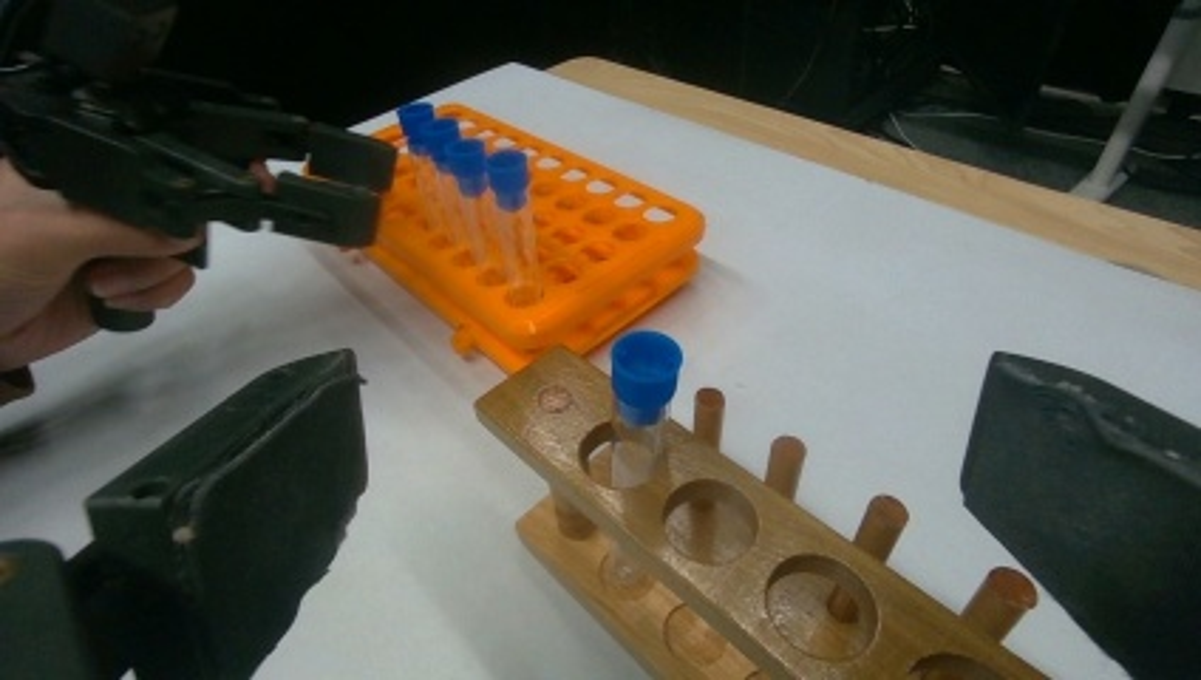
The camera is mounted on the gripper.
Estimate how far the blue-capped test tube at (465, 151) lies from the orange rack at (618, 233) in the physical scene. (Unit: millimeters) 93 millimeters.
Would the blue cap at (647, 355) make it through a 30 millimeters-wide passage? Yep.
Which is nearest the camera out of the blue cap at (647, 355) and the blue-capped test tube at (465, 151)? The blue cap.
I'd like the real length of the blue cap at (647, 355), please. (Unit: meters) 0.021 meters.
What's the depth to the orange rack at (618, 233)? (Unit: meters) 0.313 meters.
